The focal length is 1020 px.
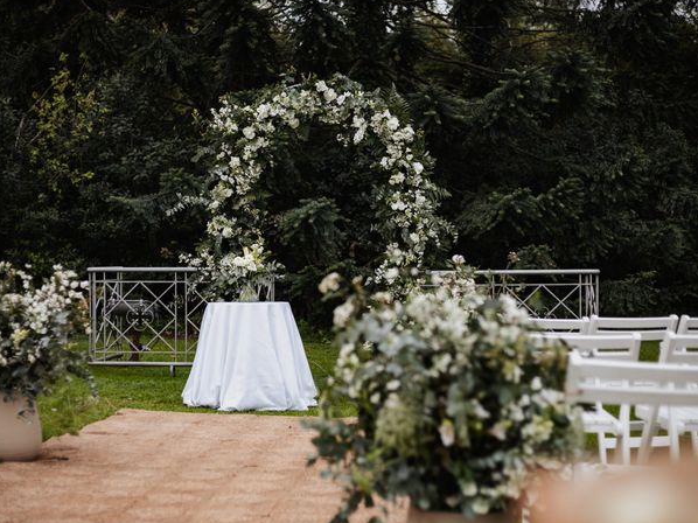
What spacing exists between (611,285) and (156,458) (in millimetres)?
11988

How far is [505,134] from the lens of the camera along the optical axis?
1597cm

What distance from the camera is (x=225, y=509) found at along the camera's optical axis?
495 centimetres

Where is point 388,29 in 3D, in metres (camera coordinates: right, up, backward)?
(0.68, 4.01, -17.66)

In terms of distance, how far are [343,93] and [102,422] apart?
4.51 m

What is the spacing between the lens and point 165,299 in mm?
18329

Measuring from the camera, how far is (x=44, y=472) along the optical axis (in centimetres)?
579

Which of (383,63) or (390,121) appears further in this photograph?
(383,63)

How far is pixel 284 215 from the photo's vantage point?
38.0 feet

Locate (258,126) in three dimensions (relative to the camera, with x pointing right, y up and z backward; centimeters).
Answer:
(-92, 137, -1035)

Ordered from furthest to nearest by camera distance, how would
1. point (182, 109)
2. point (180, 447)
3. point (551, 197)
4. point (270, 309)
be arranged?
1. point (182, 109)
2. point (551, 197)
3. point (270, 309)
4. point (180, 447)

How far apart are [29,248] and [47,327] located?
12668 millimetres

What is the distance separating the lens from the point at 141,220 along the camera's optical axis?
54.0 ft

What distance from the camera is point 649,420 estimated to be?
13.8 feet

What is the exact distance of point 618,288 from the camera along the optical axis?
55.2 feet

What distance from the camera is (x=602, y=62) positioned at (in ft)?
53.9

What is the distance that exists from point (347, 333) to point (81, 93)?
624 inches

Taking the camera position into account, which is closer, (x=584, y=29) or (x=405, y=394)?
(x=405, y=394)

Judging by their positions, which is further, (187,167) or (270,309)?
(187,167)

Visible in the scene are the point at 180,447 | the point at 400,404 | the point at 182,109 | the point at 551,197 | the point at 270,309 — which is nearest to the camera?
the point at 400,404

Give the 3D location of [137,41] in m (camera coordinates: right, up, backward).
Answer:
(-3.63, 3.77, -17.49)

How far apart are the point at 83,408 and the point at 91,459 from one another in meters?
0.32

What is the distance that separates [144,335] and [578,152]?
831 centimetres
